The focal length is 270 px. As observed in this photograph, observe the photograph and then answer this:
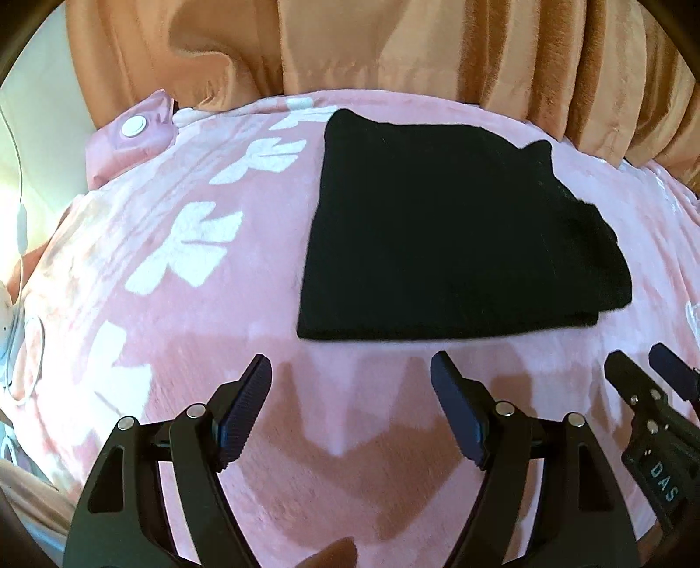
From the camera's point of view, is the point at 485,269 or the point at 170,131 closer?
the point at 485,269

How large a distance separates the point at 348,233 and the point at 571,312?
0.498ft

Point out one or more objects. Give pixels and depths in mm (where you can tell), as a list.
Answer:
- black garment (446,232): 161 mm
- pink blanket (183,349): 133 mm
- white button (133,127)

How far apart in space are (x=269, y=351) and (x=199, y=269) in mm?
88

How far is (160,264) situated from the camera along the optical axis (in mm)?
176

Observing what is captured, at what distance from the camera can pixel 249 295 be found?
15.3cm

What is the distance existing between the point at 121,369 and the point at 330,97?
411mm

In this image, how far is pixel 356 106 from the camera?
319mm

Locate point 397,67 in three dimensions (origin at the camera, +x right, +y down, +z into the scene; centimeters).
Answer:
(7.5, -32.7, 29.1)

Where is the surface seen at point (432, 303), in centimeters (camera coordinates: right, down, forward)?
(4.5, 0.7, 13.6)

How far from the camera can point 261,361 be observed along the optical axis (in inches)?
4.08

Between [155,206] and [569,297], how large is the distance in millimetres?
380

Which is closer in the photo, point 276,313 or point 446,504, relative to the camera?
point 446,504

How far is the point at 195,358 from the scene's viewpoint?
0.129 meters

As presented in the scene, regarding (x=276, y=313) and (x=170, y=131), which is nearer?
(x=276, y=313)

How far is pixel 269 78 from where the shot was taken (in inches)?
13.23

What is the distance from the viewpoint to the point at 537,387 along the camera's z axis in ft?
0.356

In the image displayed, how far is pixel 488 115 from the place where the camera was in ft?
1.012
